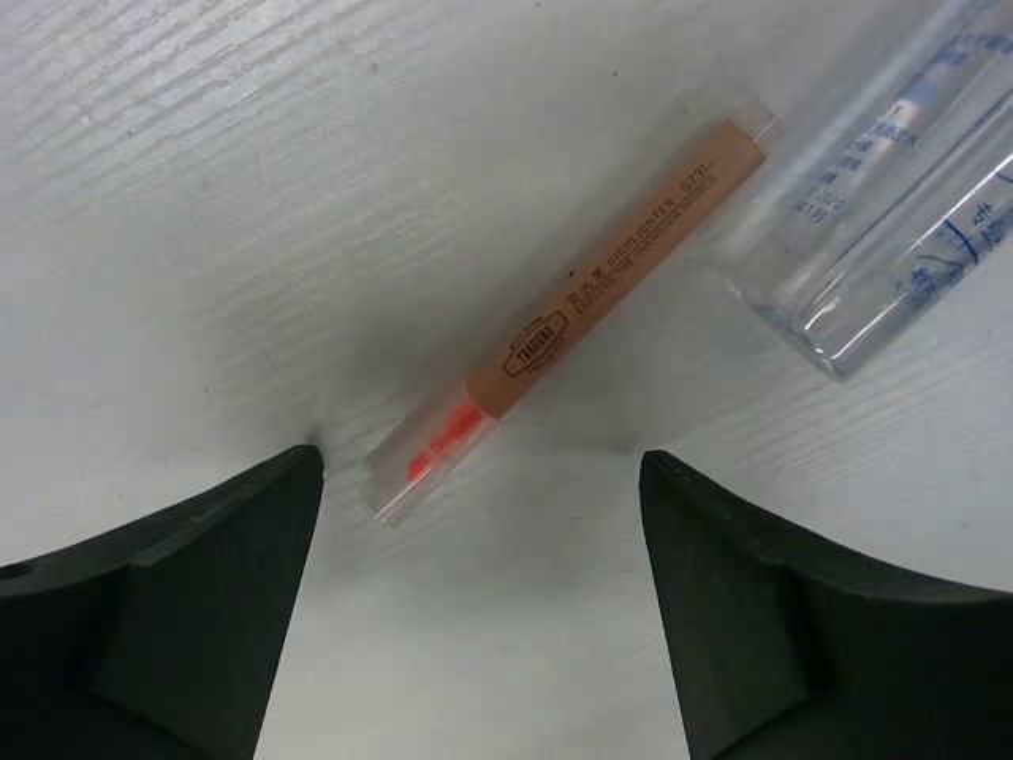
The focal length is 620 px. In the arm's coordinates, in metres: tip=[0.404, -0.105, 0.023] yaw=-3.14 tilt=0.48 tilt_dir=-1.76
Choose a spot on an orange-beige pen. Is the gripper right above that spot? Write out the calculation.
Orange-beige pen: at (610, 293)
Spot straight below the gripper: (476, 456)
Offset right in the picture ≈ 0.028 m
Offset up in the picture ≈ 0.042 m
Picture right, in the arm's axes = (cos(yaw), sin(yaw)) = (cos(-3.14), sin(-3.14)) = (-1.000, -0.002)
Picture up, in the arm's axes = (-sin(yaw), cos(yaw)) = (0.002, -1.000)
Move = offset right · picture right + offset up · picture up = 0.028 · (-1.000, -0.002) + 0.042 · (0.002, -1.000) = (-0.028, -0.042) m
Goal = tip + move = (0.404, -0.105) + (-0.028, -0.042) = (0.376, -0.147) m
Distance to move = √((-0.028)² + (-0.042)²) = 0.050 m
Lined up (within 0.02 m)? 0.050 ≥ 0.02, so no
